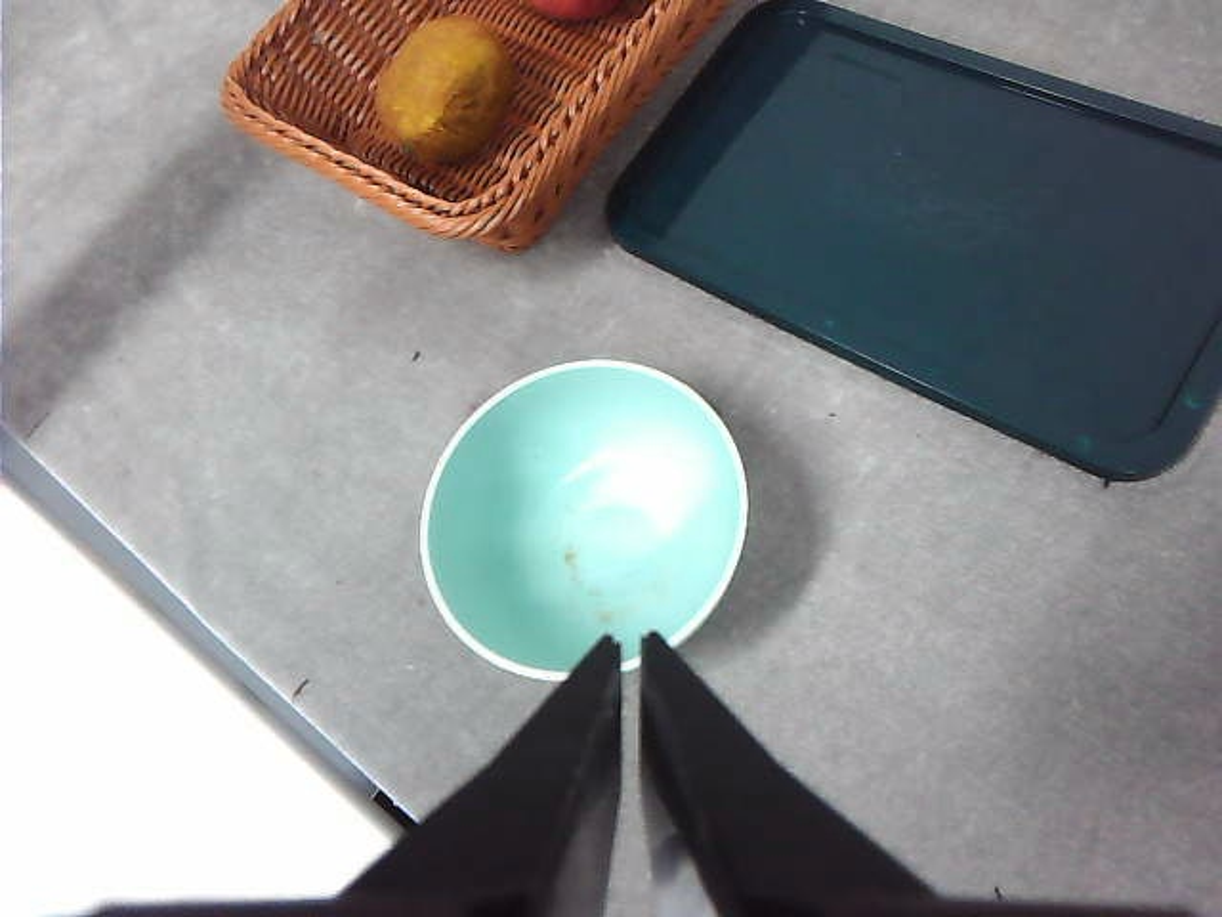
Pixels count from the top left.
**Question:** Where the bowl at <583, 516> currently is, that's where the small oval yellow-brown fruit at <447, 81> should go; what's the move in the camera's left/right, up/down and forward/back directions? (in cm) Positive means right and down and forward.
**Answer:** (6.5, 20.1, -4.2)

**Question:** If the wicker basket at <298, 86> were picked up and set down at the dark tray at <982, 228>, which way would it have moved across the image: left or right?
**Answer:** right

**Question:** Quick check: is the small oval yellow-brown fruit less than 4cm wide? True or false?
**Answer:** false

